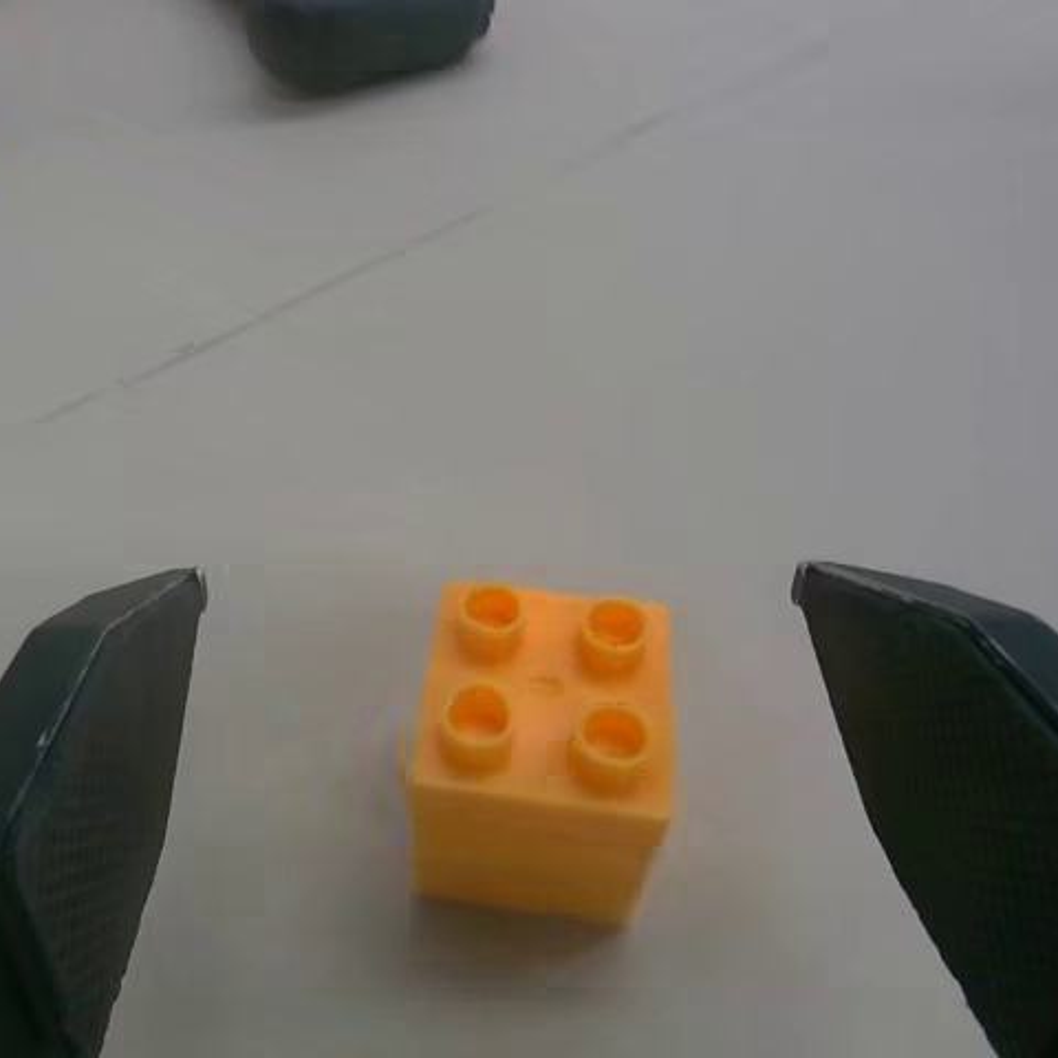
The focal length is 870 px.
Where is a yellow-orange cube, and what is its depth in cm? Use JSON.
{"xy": [541, 781], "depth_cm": 10.9}
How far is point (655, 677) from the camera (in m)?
0.12
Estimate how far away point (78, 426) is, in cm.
21.4
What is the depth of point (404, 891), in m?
0.13
